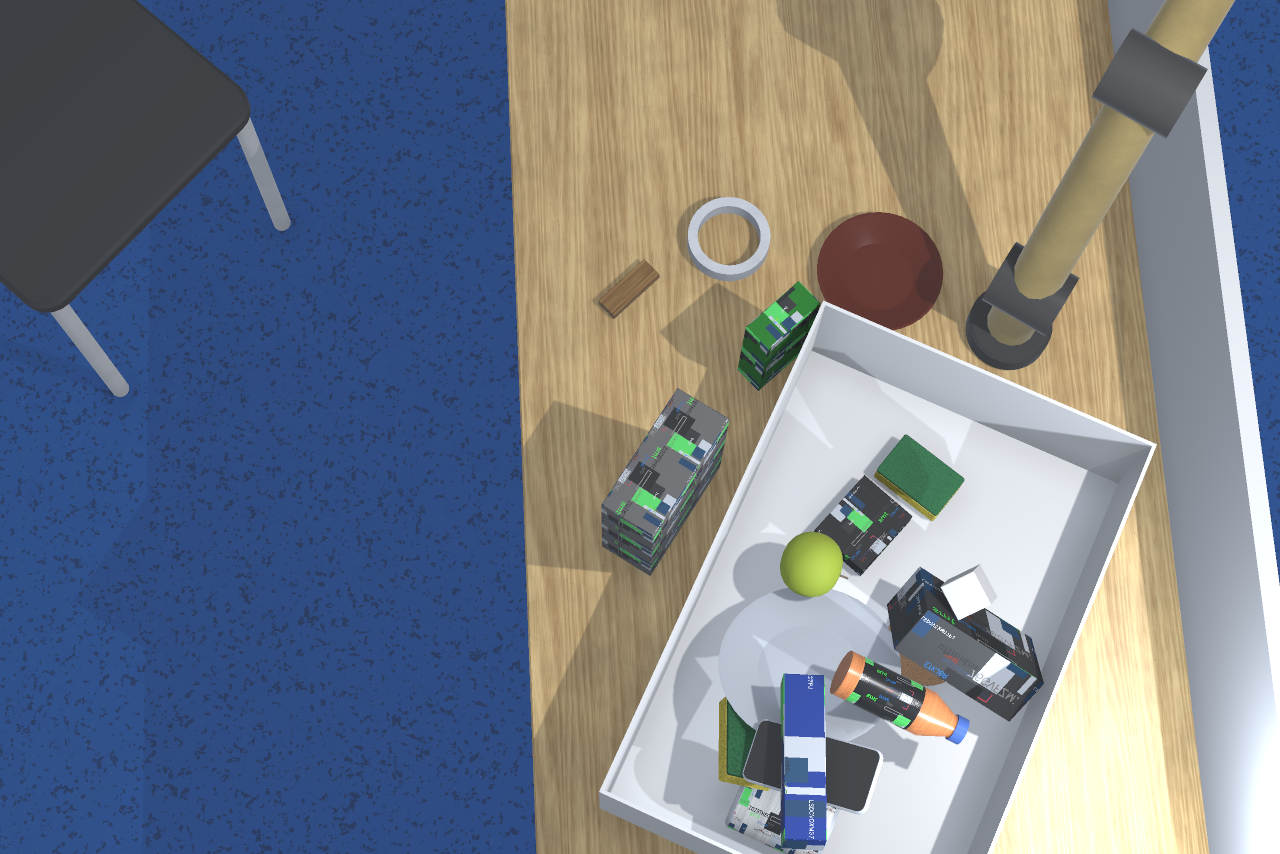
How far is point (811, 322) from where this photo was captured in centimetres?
247.3

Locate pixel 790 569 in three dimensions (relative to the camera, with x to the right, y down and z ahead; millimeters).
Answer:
(167, 158, 2393)

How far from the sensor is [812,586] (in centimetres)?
239.0

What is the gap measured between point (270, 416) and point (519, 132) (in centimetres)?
100.6

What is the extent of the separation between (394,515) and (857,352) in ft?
3.783

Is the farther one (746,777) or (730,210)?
(730,210)

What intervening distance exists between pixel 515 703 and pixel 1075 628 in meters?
1.235

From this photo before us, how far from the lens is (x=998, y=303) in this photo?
2429 mm

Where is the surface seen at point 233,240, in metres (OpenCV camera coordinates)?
(-0.671, -0.308, 3.563)

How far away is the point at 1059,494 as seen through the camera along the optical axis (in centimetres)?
253.2

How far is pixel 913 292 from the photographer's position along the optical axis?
2.594 metres

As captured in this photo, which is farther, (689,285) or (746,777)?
(689,285)

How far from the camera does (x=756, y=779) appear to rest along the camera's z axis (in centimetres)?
231.4

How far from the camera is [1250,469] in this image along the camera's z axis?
2.231 metres

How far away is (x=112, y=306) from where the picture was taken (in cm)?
352.9

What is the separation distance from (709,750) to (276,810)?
109.8cm

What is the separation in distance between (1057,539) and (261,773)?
4.599 ft

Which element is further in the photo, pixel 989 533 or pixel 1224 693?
pixel 989 533

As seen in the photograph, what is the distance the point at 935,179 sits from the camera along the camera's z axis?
8.664ft

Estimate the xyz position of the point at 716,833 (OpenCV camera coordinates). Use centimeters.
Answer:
(8.6, 45.6, 242.0)

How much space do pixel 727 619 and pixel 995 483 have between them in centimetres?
35.6
